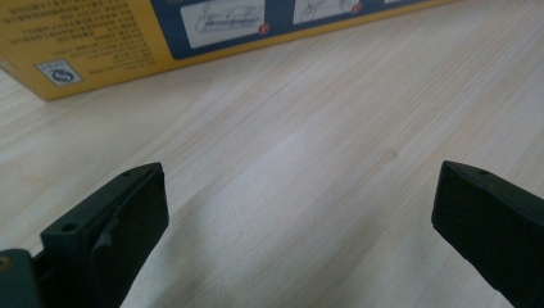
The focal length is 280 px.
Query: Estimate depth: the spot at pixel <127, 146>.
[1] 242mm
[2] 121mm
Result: 2
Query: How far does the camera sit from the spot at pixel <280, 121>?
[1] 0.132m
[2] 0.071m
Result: 1
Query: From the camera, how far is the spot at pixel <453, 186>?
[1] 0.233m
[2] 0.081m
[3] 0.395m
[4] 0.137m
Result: 2
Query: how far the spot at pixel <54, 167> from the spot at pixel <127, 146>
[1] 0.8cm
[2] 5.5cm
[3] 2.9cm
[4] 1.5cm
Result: 3
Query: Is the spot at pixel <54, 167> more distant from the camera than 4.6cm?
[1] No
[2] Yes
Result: 2
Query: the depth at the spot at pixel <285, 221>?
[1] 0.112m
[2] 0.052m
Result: 1
